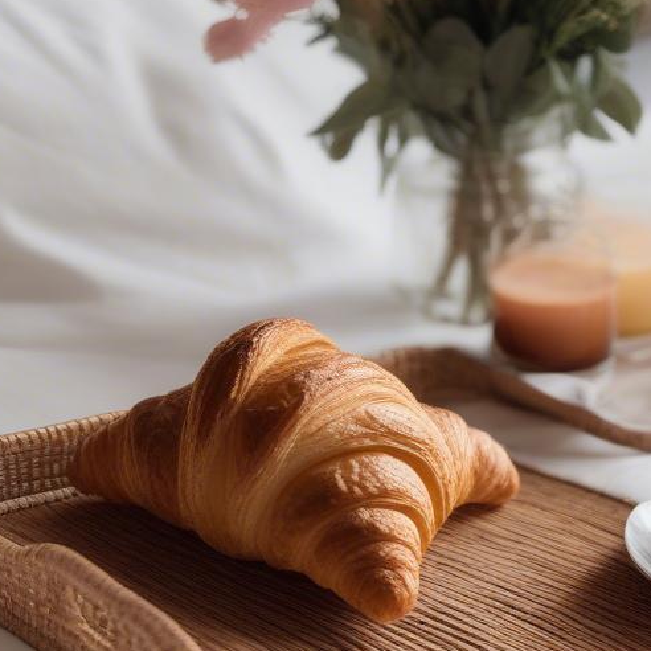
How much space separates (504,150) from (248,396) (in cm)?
45

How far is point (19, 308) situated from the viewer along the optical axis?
4.23ft

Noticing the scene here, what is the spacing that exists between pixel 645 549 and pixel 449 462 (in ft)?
0.38

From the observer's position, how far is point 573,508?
1.01 meters

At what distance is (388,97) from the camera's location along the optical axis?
1.26m

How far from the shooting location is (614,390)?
119 centimetres

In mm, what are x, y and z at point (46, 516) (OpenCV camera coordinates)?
(-160, 110, 1014)

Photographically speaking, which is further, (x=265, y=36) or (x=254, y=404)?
(x=265, y=36)

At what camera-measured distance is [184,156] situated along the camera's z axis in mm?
1372

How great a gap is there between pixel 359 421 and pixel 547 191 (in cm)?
47

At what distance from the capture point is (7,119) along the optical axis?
4.33 feet

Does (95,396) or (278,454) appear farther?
(95,396)

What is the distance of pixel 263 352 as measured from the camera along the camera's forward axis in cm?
93

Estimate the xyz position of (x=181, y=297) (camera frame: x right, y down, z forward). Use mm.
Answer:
(-107, -21, 1317)

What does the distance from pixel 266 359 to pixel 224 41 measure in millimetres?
298

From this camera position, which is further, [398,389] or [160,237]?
[160,237]

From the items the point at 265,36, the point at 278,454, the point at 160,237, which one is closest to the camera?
the point at 278,454

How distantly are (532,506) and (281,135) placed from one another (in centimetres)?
51

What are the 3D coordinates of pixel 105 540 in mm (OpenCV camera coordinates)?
(-123, 120, 980)

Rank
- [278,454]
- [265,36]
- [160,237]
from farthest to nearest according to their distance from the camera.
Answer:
1. [160,237]
2. [265,36]
3. [278,454]

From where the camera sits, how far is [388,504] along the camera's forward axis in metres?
0.88

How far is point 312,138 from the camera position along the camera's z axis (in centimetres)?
144

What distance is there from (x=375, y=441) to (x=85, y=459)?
19 cm
